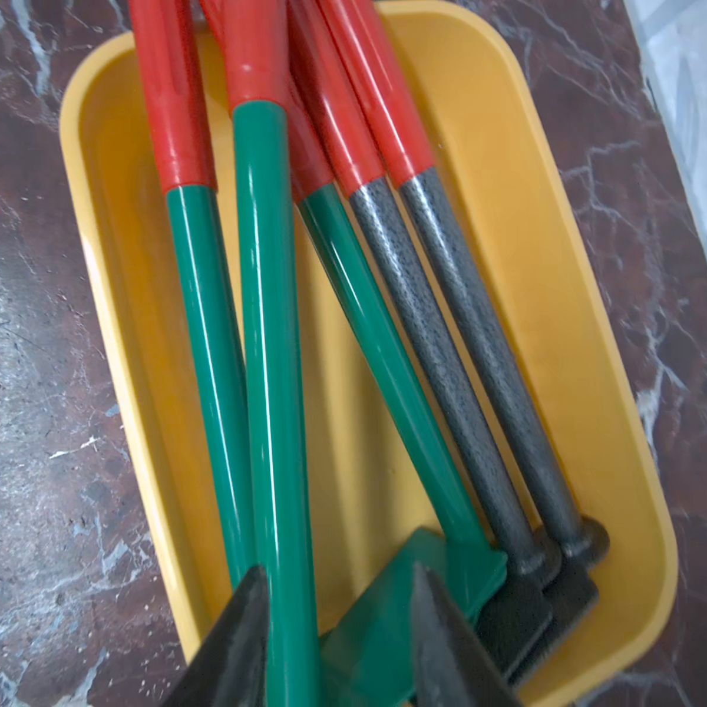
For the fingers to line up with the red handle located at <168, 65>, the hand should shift 0.075 meters left.
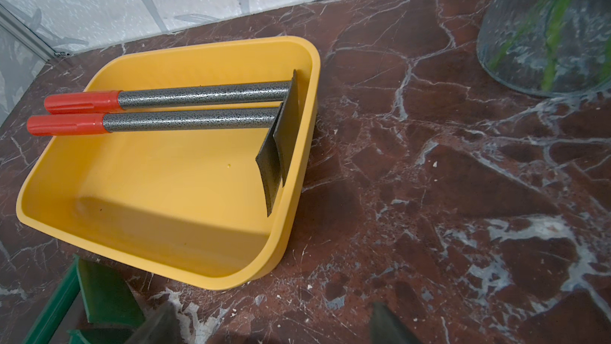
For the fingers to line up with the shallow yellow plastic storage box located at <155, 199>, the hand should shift 0.154 meters left.
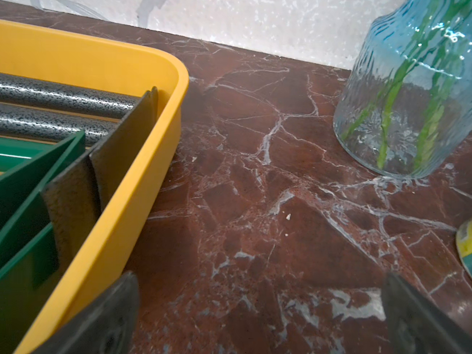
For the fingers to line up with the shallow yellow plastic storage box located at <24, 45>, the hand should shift 0.224 meters left.
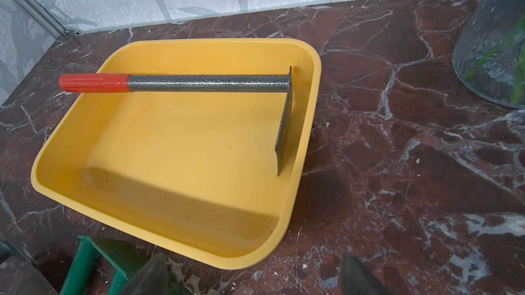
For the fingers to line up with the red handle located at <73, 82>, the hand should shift 0.262 meters left.
